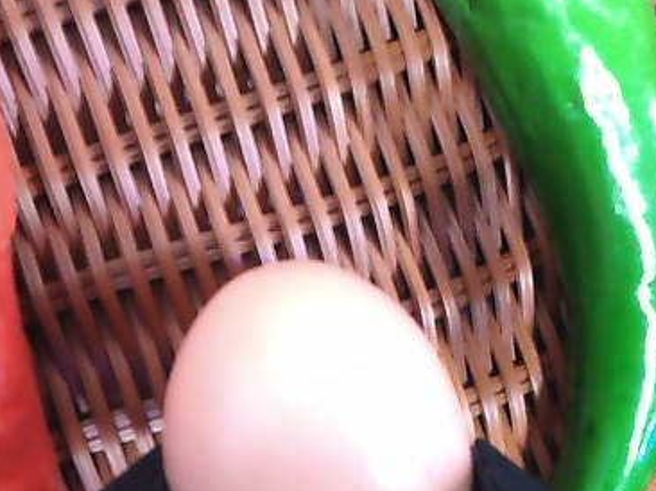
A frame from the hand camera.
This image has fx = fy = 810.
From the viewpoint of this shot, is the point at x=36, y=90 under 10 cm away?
Nope.

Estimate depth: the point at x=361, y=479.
Roughly 9.6 cm.

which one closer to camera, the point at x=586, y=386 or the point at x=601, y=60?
The point at x=601, y=60.

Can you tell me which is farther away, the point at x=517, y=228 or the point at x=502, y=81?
The point at x=517, y=228.

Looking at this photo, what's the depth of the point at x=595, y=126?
Roughly 12.1 cm.

